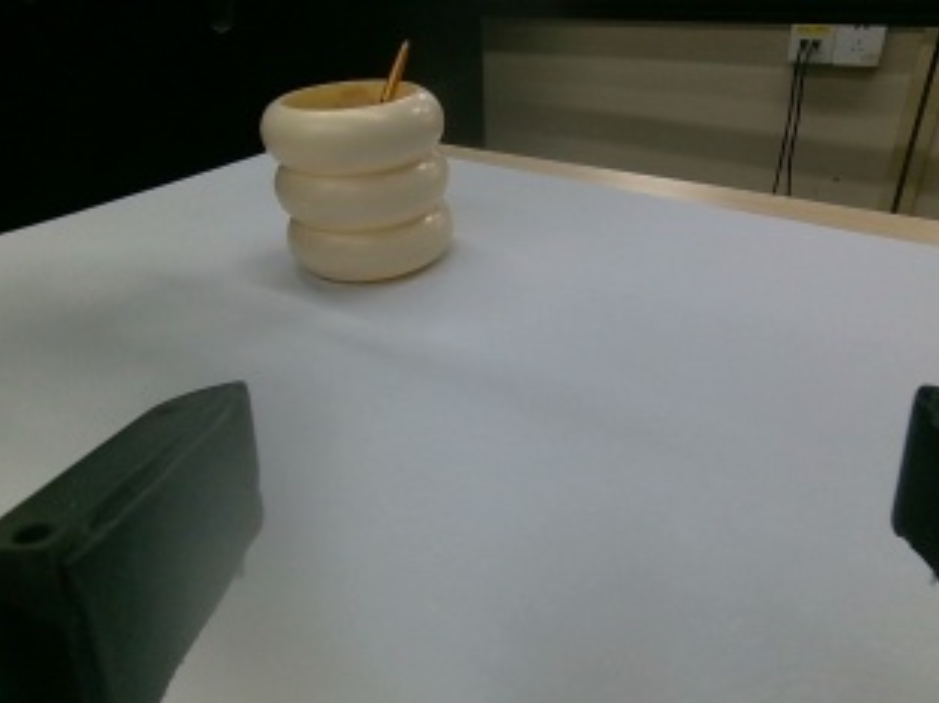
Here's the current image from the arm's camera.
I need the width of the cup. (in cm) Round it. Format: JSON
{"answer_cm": 10}

